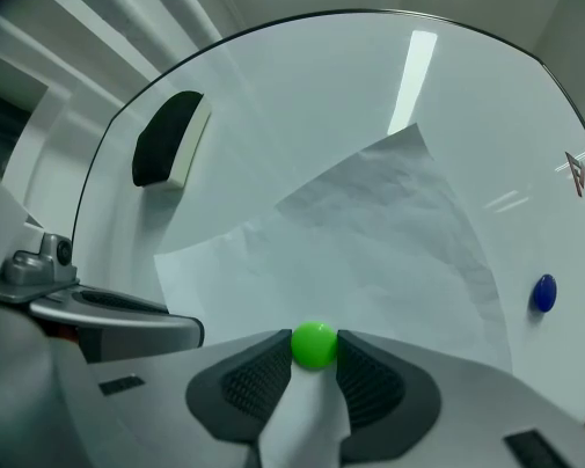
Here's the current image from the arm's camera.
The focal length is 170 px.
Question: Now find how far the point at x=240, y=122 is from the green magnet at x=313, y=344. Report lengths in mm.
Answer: The point at x=240, y=122 lies at a distance from the green magnet at x=313, y=344 of about 206 millimeters.

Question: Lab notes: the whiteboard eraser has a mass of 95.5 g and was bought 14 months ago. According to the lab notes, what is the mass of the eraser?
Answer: The notes give the eraser's mass as 95.5 g.

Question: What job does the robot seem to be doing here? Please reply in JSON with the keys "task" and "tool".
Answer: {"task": "placing or removing a magnet that holds paper on a whiteboard", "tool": "two-fingered gripper"}

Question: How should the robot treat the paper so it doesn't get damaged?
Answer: gently, without tugging or creasing it

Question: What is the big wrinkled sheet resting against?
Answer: a glossy whiteboard

